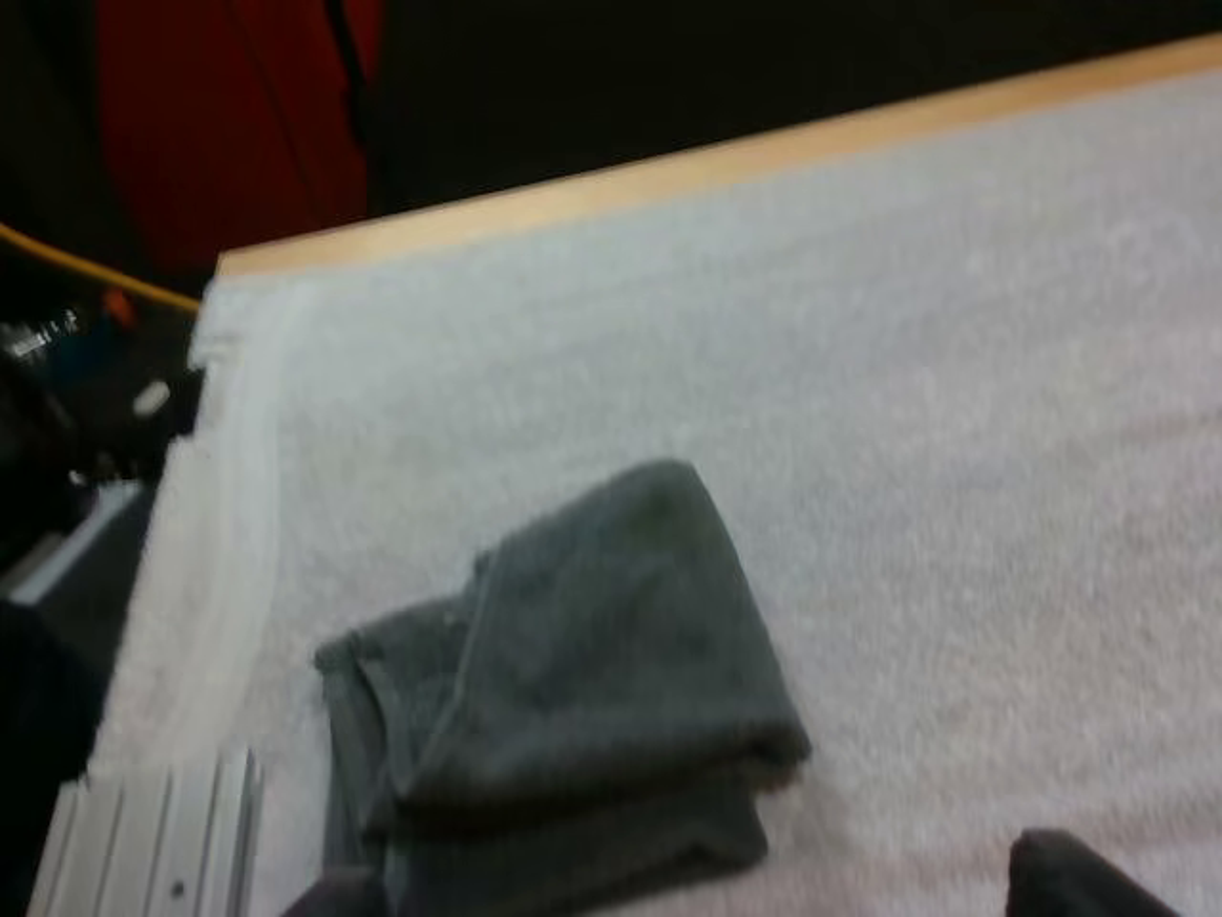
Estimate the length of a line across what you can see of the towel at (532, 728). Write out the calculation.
Real span ≈ 16.5 cm
Opposite edges: (333, 807), (767, 637)
Span in the image = sqrt((767 - 333)^2 + (807 - 637)^2) = 466 px
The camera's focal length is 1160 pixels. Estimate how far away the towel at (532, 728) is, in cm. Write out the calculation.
Depth = focal length * real span / span in the image = 1160 * 16.5 / 466 = 41.1 cm
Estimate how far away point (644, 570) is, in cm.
42.3
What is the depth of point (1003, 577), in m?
0.441
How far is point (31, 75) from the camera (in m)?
1.075
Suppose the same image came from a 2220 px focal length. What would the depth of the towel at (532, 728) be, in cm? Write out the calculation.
Depth = focal length * real span / span in the image = 2220 * 16.5 / 466 = 78.6 cm
